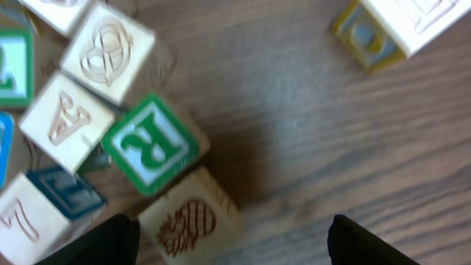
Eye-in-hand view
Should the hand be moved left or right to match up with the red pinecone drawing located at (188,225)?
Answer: left
